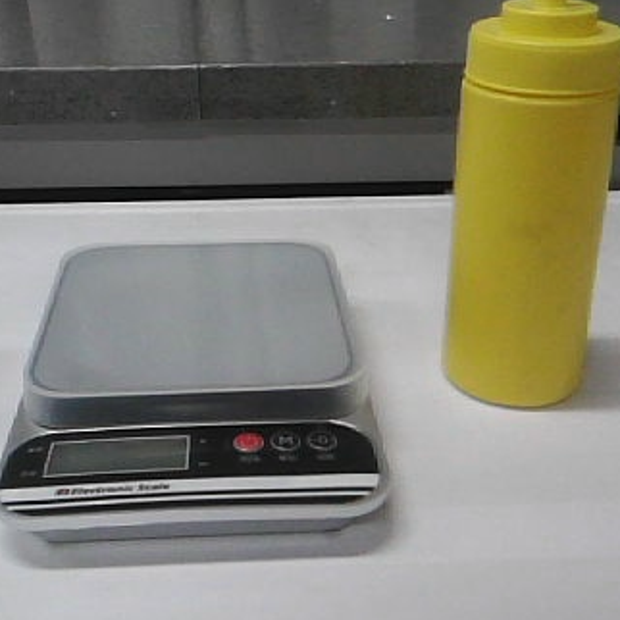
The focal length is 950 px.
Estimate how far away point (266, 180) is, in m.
0.681
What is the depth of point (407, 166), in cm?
67.2
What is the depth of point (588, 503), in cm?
36.3
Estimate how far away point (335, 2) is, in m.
1.291
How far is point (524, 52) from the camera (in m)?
0.367
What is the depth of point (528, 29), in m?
0.375
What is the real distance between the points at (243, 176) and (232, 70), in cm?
8.2
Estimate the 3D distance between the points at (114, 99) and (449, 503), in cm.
37.6
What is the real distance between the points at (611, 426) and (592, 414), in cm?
1.0
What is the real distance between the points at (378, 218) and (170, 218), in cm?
13.9
